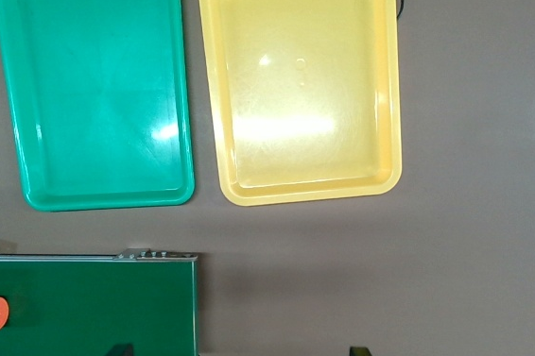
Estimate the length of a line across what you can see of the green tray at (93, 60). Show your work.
Physical span ≈ 25.0 cm
Edge pixels: (10, 105), (185, 91)
Span in the image = √((185 - 10)² + (105 - 91)²) = 176 px
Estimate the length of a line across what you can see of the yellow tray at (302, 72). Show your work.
Physical span ≈ 26.4 cm
Edge pixels: (211, 100), (398, 94)
Span in the image = √((398 - 211)² + (100 - 94)²) = 187 px
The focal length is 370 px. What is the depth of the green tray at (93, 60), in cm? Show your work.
Depth = focal length · physical span / span in the image = 370 · 25.0 / 176 = 52.6 cm
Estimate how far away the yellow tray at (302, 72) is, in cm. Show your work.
Depth = focal length · physical span / span in the image = 370 · 26.4 / 187 = 52.2 cm
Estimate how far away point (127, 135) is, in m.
0.544
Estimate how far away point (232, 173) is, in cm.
54.3
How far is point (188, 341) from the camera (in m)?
0.524
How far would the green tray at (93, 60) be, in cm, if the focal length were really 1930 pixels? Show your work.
Depth = focal length · physical span / span in the image = 1930 · 25.0 / 176 = 274.1 cm
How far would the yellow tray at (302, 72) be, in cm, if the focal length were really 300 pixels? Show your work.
Depth = focal length · physical span / span in the image = 300 · 26.4 / 187 = 42.4 cm
